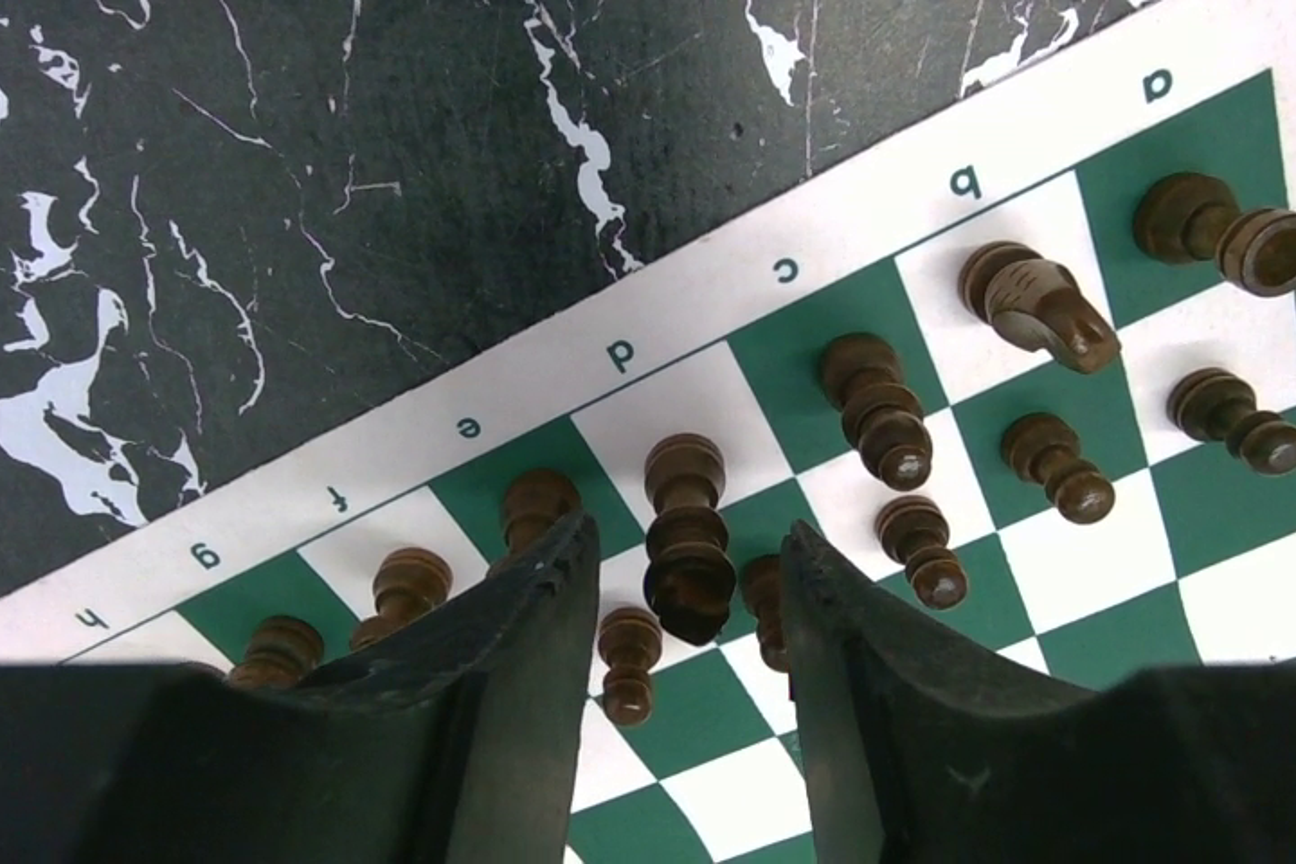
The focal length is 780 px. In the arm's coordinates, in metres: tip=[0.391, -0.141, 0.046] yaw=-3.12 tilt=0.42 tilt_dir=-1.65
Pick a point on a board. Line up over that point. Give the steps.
Board: at (1239, 567)
Spot straight below the gripper: (686, 531)
Error right in the image ≈ 0.139 m
Error up in the image ≈ -0.032 m
Image right, in the arm's axes = (cos(yaw), sin(yaw)) = (cos(-3.12), sin(-3.12)) = (-1.000, -0.022)
Image up, in the arm's axes = (-sin(yaw), cos(yaw)) = (0.022, -1.000)
Move = error right × image right + error up × image up = 0.139 × (-1.000, -0.022) + (-0.032) × (0.022, -1.000) = (-0.140, 0.029) m
Target = tip + move = (0.391, -0.141) + (-0.140, 0.029) = (0.251, -0.112) m
Length of the move = √((-0.140)² + 0.029²) = 0.143 m
Lined up before moving (within 0.02 m)? 0.143 ≥ 0.02, so no
